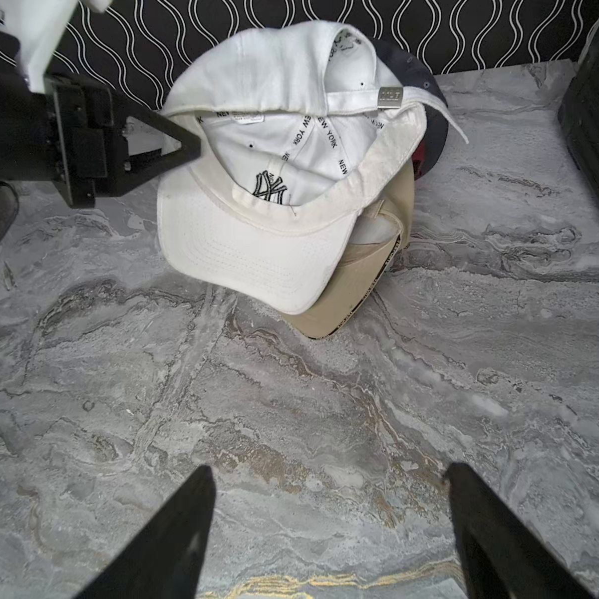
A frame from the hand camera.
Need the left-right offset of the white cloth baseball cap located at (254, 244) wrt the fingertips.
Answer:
left by 3.0 inches
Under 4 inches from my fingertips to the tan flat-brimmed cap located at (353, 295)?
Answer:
no
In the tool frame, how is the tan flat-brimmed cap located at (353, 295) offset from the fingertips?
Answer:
right by 0.6 inches, down by 2.3 inches, forward by 8.8 inches
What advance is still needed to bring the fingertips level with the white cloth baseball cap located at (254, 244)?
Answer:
9.0 inches
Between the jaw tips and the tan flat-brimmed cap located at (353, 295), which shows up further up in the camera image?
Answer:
the tan flat-brimmed cap located at (353, 295)
